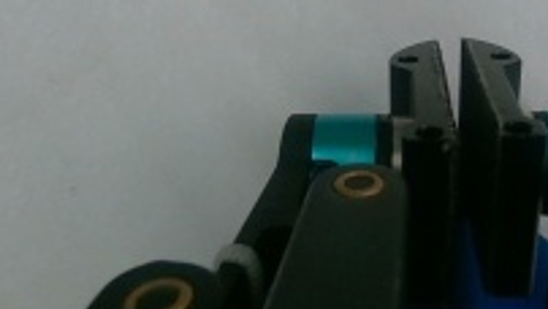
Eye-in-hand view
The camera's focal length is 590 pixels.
What's the range from the camera to point (118, 58) (m)? -> 0.129 metres
What's the spatial distance between point (118, 58) and point (164, 147) (m)? -> 0.023 metres
Which is the closer of the two, point (535, 60) or point (185, 291)? -> point (185, 291)
Depth estimate for point (305, 47), please. (Unit: m) -> 0.123 metres
What's the distance from my viewpoint to point (63, 172) (m)? -> 0.123 metres
Please tell me the depth of point (120, 207) as seen from the camera. (Unit: m) -> 0.119 metres
How far does the camera sit from point (164, 147) (m)? -> 0.121 metres
